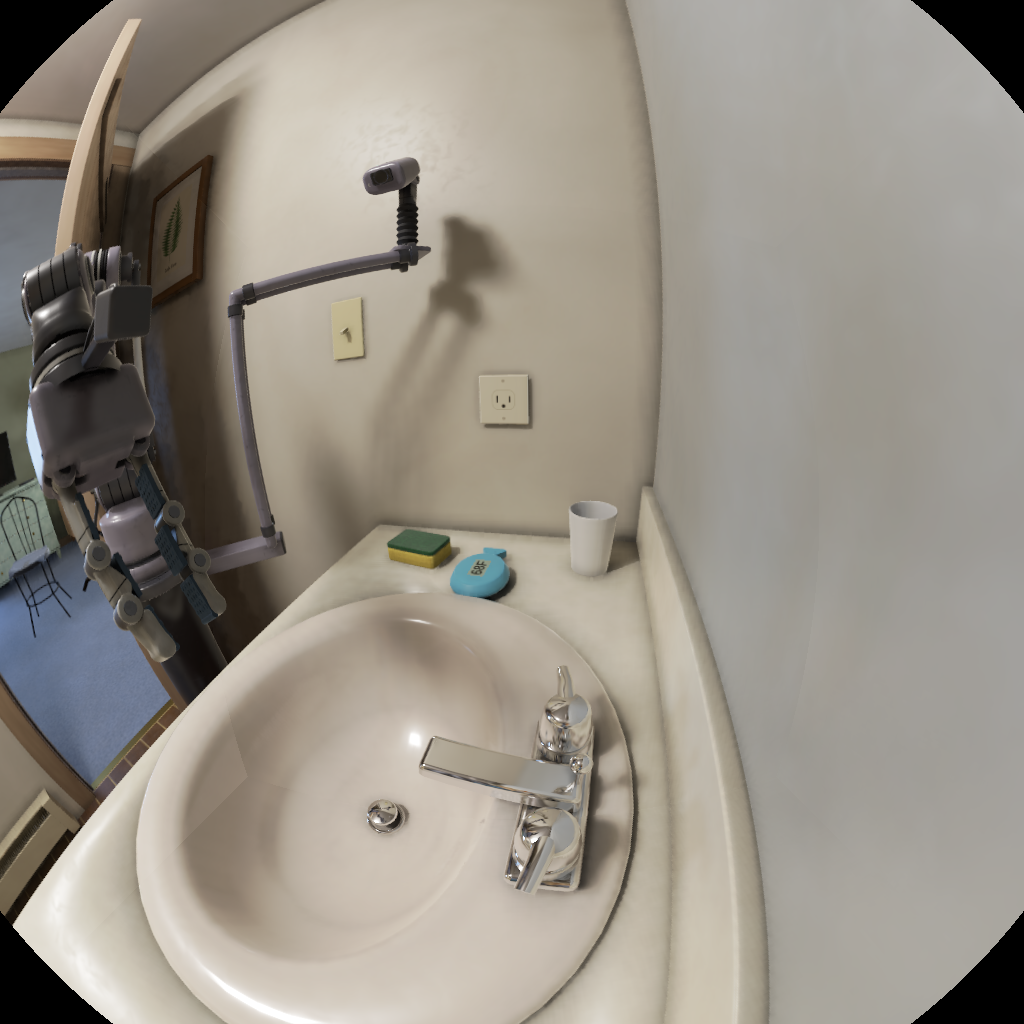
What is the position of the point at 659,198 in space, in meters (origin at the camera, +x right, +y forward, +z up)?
(0.223, 0.429, 0.475)

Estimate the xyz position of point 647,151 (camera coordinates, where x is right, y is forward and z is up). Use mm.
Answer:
(223, 422, 594)

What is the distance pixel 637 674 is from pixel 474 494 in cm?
44.3

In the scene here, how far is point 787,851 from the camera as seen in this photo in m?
0.095

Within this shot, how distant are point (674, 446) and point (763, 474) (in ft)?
0.896

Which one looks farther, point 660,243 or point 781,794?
point 660,243

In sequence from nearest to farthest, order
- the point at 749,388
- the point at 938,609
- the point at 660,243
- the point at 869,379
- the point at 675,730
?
the point at 938,609 → the point at 869,379 → the point at 749,388 → the point at 675,730 → the point at 660,243

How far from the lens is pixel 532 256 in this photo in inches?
21.22

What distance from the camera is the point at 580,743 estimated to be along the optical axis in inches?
10.39

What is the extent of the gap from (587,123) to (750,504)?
0.678 meters

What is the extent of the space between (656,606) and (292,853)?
0.519m

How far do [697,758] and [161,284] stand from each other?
1438 millimetres

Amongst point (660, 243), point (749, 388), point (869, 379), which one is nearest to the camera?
point (869, 379)

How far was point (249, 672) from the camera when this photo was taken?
1.192 ft

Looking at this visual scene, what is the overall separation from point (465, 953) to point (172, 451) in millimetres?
1326

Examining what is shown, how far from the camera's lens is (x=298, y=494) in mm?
809

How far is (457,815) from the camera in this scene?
33.9 centimetres

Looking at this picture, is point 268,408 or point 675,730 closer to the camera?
point 675,730

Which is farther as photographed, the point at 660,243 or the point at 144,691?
the point at 144,691

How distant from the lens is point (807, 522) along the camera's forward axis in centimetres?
15.1

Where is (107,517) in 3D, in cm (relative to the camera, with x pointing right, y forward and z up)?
(-55.3, 32.9, -0.8)

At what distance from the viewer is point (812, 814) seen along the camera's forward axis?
3.62 inches

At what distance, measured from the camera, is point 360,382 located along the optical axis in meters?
0.678
